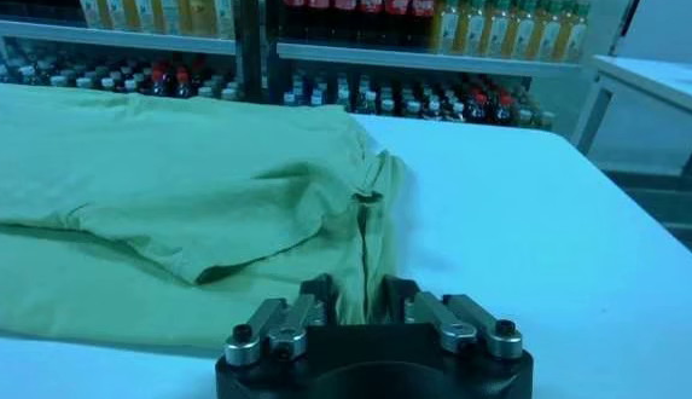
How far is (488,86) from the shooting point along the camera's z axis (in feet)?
4.253

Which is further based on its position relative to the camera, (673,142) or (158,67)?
(673,142)

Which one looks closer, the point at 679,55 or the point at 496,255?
the point at 496,255

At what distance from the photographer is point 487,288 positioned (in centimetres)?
23.5

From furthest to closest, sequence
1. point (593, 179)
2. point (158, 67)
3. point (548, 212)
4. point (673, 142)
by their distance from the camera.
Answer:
point (673, 142), point (158, 67), point (593, 179), point (548, 212)

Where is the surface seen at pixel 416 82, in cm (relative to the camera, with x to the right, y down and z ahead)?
(24.2, -40.1, 138.1)

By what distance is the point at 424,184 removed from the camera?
0.341 meters

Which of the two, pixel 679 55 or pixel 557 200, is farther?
pixel 679 55

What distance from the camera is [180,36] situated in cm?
110.4

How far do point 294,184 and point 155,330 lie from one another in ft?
0.412

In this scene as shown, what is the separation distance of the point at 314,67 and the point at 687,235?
1286 millimetres

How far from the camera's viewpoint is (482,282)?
23.9 cm

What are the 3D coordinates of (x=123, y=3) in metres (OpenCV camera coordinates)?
(-0.599, -0.529, 1.085)

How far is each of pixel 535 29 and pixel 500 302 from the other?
1.116 m

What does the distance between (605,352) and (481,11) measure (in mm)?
1090

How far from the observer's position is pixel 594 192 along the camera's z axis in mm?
348

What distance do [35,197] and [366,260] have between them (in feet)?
0.798

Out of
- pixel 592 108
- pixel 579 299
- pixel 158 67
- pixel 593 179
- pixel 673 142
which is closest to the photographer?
pixel 579 299

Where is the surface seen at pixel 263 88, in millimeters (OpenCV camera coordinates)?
(-224, -301, 1098)

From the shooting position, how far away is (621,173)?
206.6 centimetres

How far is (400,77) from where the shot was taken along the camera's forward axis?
1.382 m

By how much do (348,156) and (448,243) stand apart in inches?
5.61

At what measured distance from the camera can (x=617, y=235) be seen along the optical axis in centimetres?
29.4
